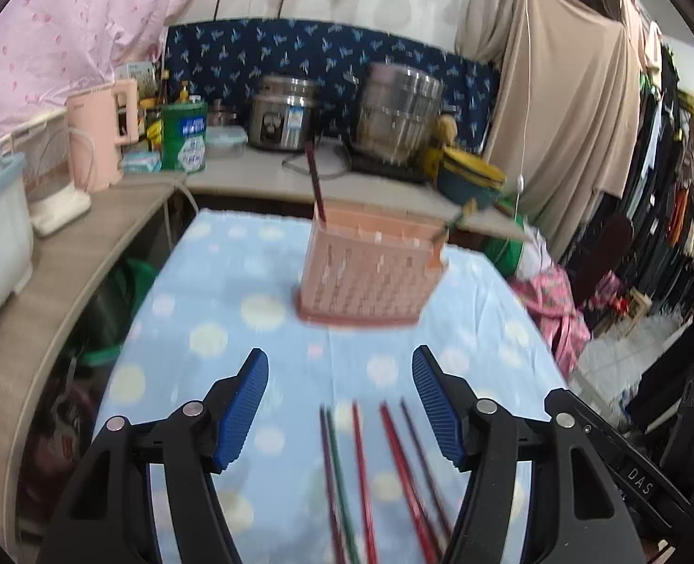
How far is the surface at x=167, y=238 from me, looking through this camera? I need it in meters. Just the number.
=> 0.633
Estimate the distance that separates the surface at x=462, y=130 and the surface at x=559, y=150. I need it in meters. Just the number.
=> 0.513
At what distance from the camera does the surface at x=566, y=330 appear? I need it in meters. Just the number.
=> 0.803
